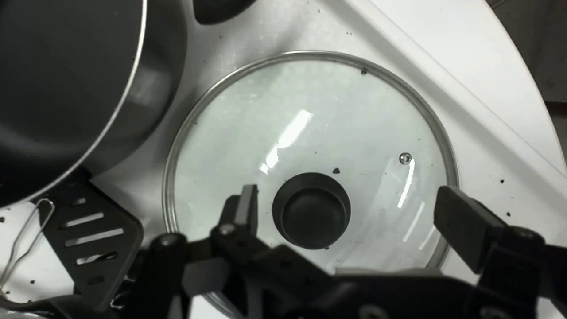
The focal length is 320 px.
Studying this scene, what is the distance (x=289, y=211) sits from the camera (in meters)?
0.24

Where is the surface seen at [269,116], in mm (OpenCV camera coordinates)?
(-13, -38, 284)

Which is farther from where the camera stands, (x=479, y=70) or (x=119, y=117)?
(x=479, y=70)

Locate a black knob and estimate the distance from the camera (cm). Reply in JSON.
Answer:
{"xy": [312, 212], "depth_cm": 24.2}

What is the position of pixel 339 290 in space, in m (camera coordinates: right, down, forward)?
(0.014, 0.032, 0.081)

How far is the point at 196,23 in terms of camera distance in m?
0.28

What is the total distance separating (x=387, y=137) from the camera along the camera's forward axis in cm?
28.0

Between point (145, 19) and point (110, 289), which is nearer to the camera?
point (145, 19)

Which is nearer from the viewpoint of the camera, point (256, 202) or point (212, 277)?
point (212, 277)

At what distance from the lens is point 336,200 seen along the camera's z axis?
244 mm

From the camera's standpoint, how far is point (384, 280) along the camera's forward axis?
9.4 centimetres

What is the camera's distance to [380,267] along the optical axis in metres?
0.29

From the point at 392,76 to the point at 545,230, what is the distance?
18.4 cm

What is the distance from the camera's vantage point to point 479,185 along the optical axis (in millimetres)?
278

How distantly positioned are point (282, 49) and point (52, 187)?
198 mm

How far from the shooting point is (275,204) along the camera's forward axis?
0.27m

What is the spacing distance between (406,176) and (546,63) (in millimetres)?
1000

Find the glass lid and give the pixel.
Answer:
(312, 152)

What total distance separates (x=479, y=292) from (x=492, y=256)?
0.02 meters
